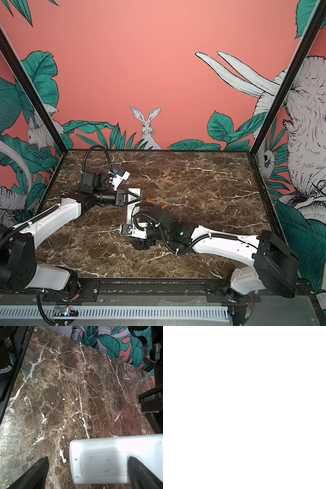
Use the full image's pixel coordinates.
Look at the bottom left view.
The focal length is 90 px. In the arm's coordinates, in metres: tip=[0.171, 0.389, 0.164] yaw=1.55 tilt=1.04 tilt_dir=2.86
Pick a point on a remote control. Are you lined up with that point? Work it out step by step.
Remote control: pixel (113, 447)
Spot straight below the gripper: (81, 463)
Offset right in the picture: about 0.030 m
Offset up in the picture: about 0.015 m
Picture right, in the arm's axes = (cos(yaw), sin(yaw)) = (cos(1.55), sin(1.55)) = (0.021, 1.000)
Picture up, in the arm's axes = (-sin(yaw), cos(yaw)) = (-1.000, 0.021)
Move = offset right * picture right + offset up * picture up = 0.030 * (0.021, 1.000) + 0.015 * (-1.000, 0.021) = (-0.014, 0.030) m
Target = tip + move = (0.171, 0.389) + (-0.014, 0.030) = (0.157, 0.419) m
Distance to move = sqrt((-0.014)^2 + 0.030^2) = 0.033 m
Lined up (within 0.02 m)? 0.033 >= 0.02, so no
